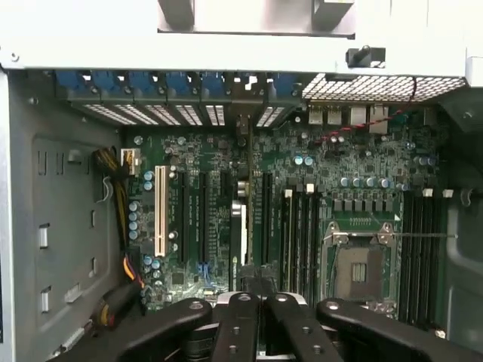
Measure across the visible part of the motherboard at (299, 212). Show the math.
Physical size ≈ 27.3 cm
Opposite edges: (129, 208), (404, 215)
Size in pixels = √((404 - 129)² + (215 - 208)²) = 275 px
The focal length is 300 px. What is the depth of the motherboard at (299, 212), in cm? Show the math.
Distance from the camera = focal length × physical size / size in pixels = 300 × 27.3 / 275 = 29.8 cm
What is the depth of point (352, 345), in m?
0.095
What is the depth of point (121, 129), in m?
0.283
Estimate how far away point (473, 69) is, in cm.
16.0
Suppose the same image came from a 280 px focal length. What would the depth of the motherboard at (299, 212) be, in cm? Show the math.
Distance from the camera = focal length × physical size / size in pixels = 280 × 27.3 / 275 = 27.8 cm
